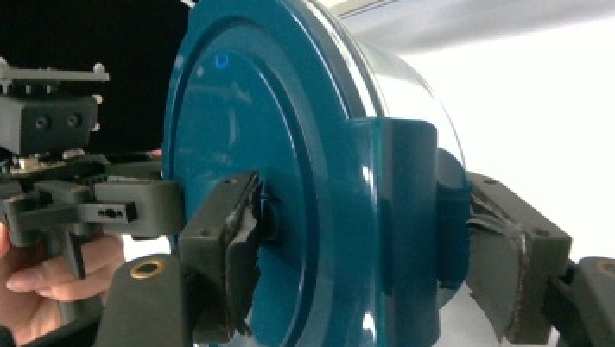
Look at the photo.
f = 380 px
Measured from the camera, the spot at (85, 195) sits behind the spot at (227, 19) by 2.4 inches.
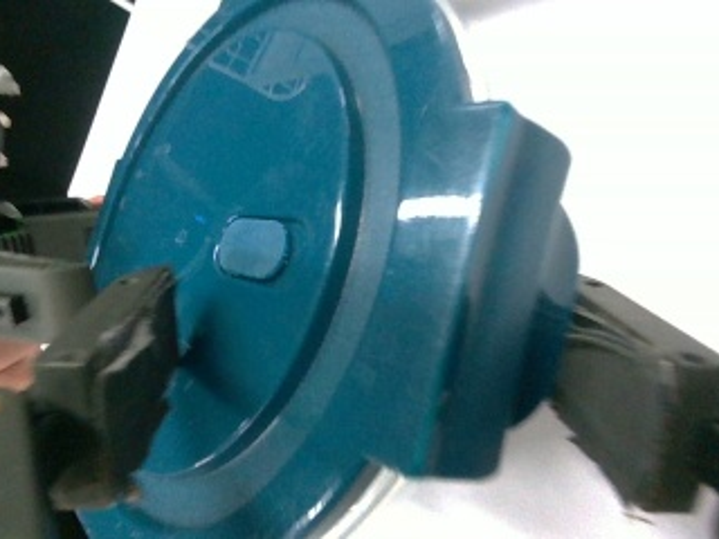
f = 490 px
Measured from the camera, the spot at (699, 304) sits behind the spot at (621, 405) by 1.6 inches.
